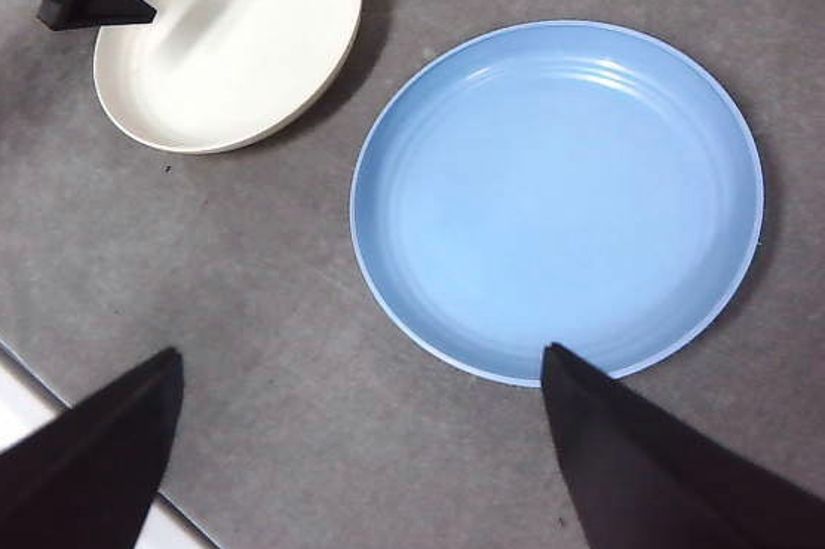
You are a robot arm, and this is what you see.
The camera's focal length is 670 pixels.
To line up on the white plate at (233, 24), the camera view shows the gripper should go up.
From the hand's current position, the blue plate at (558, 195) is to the right.
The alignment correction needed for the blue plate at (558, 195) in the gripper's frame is 4.1 inches right and 2.0 inches down.
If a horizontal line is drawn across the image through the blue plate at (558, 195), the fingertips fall below it.
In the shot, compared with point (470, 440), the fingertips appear higher.
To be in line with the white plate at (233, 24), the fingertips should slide 3.6 inches left.
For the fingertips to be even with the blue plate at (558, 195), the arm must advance 9.0 inches.
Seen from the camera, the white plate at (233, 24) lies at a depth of 18.8 inches.
